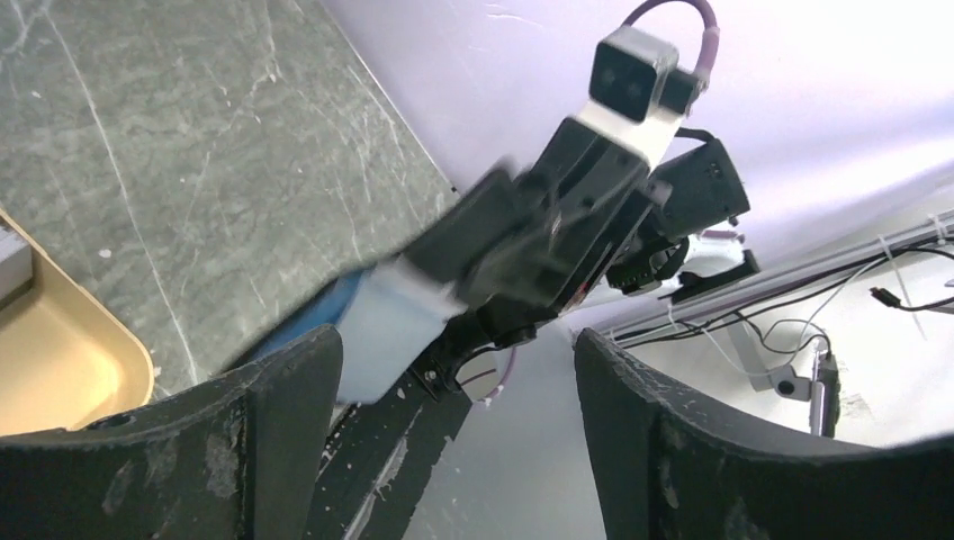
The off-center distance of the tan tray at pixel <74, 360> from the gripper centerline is 256 millimeters left.
